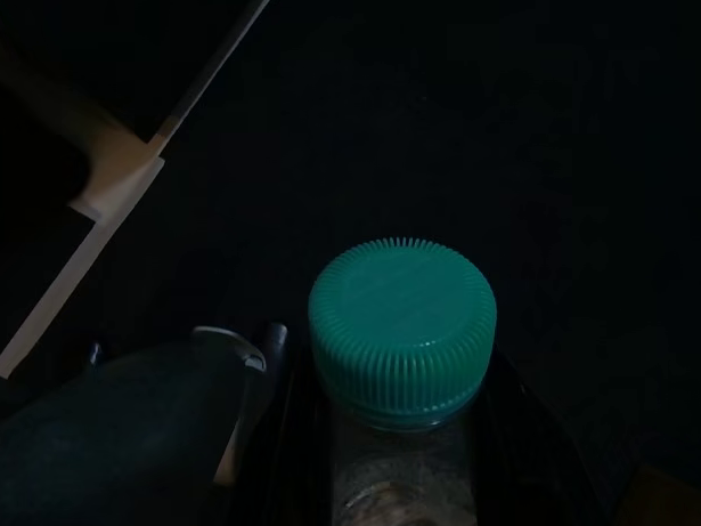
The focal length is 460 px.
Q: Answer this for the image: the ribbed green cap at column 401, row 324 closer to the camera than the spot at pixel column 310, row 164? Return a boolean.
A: true
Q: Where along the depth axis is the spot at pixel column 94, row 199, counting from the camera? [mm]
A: 602
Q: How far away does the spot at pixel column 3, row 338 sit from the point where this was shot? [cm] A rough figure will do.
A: 58
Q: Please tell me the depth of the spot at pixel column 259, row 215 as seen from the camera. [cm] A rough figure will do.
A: 59
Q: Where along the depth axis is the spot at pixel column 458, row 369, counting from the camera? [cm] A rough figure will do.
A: 6
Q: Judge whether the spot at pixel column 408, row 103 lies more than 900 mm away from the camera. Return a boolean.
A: false
